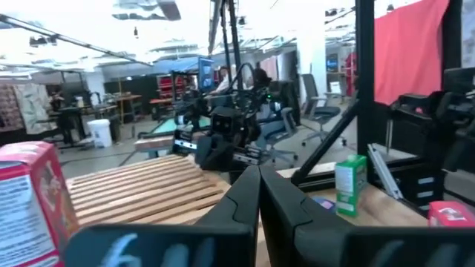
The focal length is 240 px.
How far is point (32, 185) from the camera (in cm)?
14.9
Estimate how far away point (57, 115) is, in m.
4.665
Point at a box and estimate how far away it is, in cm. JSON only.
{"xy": [350, 169], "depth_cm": 50.2}
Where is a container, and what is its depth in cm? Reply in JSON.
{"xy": [99, 129], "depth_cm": 452.3}
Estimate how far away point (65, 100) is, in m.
4.710
